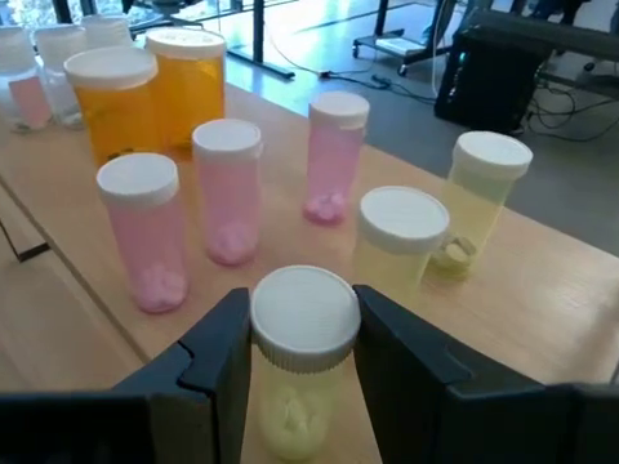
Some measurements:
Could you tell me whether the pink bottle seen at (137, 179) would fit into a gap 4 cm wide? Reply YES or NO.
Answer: YES
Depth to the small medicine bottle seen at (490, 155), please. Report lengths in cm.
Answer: Its depth is about 15.2 cm.
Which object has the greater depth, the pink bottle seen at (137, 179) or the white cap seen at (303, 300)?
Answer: The pink bottle sits farther back.
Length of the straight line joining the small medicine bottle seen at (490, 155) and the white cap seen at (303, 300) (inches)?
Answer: I'd say 4.0 in.
